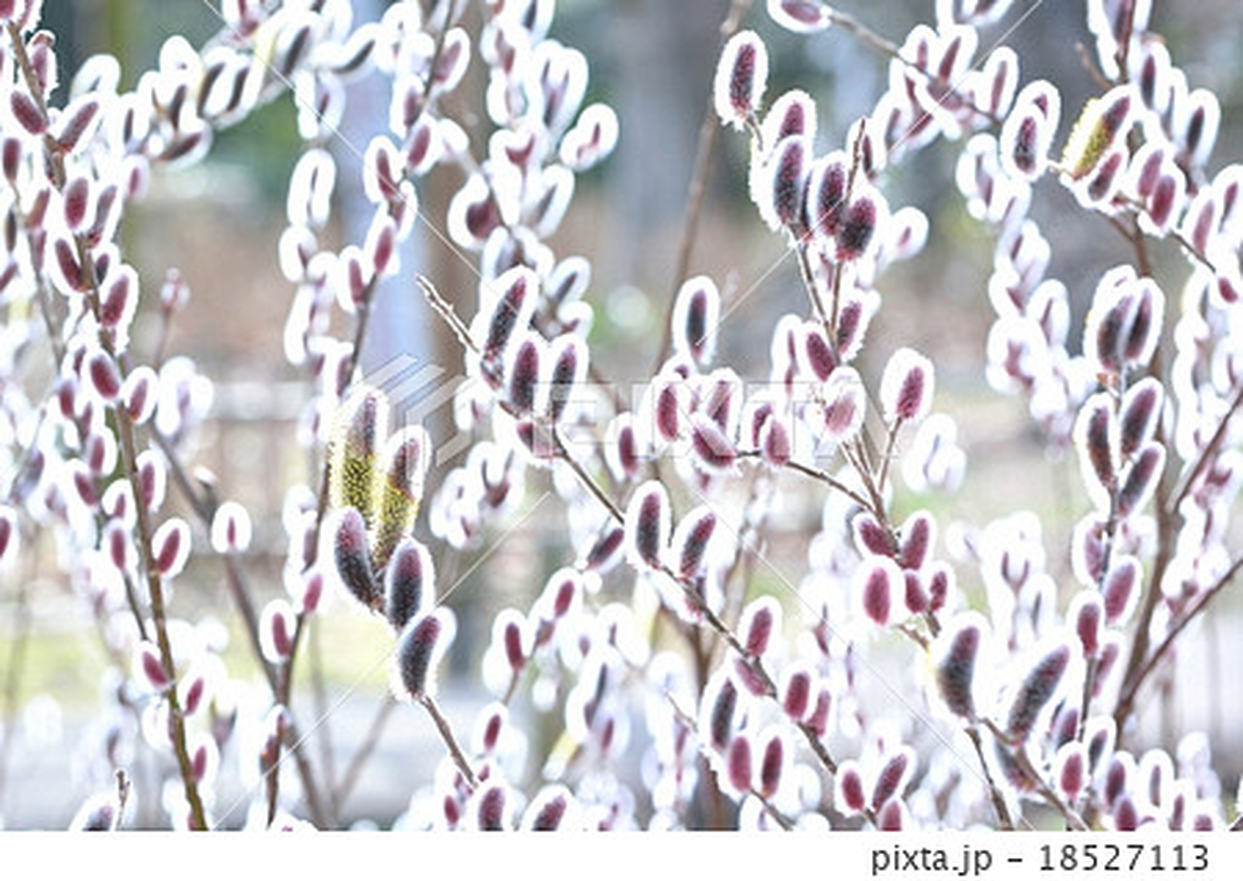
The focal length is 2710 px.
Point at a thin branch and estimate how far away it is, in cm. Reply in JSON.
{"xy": [993, 785], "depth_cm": 65.1}
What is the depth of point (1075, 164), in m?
0.651
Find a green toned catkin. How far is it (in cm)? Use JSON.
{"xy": [399, 490], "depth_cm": 60.2}
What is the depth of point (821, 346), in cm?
61.5
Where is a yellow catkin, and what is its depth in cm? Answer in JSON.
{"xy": [357, 454], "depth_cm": 60.9}
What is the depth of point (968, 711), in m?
0.588
